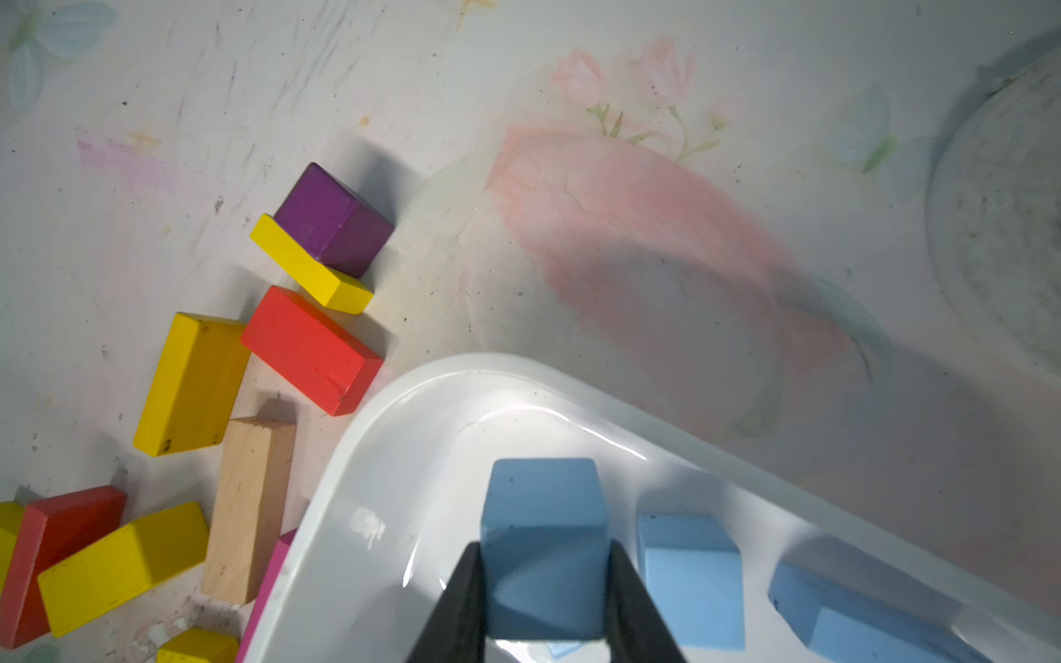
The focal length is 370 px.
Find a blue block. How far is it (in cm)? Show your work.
Location: (543, 544)
Edges: (481, 549), (609, 549)
Span in pixels = 609 − 481 = 128 px
True span ≈ 2.9 cm
Distance from the camera = focal length × true span ÷ span in pixels = 370 × 2.9 ÷ 128 = 8.4 cm
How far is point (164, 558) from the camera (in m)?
0.165
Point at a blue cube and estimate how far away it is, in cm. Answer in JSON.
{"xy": [687, 551], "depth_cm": 12.2}
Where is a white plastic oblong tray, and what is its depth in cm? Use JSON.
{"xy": [392, 526], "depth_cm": 15.4}
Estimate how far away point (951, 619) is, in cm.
12.9
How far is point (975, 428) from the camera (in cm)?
13.5
